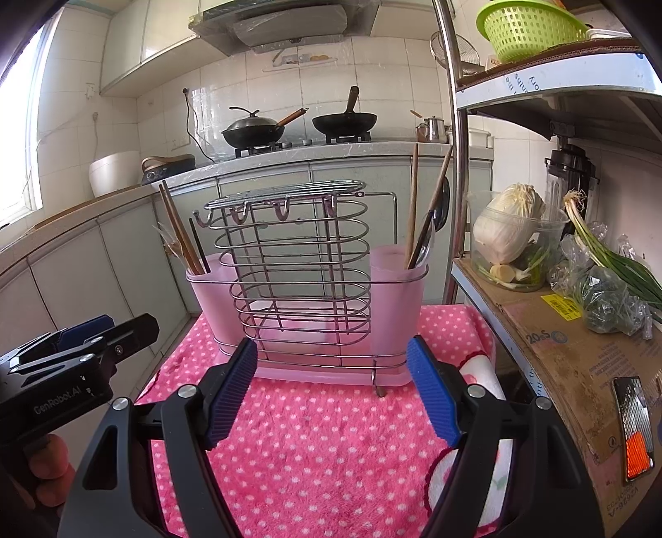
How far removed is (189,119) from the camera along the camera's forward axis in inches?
49.83

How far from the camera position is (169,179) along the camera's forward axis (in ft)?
3.011

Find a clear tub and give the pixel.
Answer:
(509,231)

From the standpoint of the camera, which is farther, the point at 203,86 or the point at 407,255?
the point at 203,86

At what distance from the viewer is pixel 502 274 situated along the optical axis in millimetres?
403

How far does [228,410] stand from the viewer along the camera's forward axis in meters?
0.078

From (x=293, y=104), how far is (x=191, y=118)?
0.704 metres

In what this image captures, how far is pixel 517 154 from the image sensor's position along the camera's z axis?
67.8 cm

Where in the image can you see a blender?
(571,173)

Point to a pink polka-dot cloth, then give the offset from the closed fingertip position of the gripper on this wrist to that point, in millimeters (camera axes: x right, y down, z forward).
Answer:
[315, 434], offset (-21, 145, 116)

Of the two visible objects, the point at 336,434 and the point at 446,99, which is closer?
the point at 336,434

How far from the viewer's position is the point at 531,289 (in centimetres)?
38.2

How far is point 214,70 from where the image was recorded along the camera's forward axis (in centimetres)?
111.6

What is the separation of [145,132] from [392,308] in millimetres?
2069

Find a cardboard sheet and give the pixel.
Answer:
(579, 352)

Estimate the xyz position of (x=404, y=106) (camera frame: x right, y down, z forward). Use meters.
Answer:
(0.429, -0.998, 1.239)

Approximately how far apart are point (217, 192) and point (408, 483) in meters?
1.106

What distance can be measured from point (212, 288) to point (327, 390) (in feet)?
0.624

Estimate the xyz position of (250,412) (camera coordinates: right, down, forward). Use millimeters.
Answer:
(-103, 175, 274)

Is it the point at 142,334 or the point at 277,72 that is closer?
the point at 142,334

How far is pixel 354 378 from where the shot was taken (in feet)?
0.911

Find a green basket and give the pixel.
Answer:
[525,29]

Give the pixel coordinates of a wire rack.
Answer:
(297, 265)
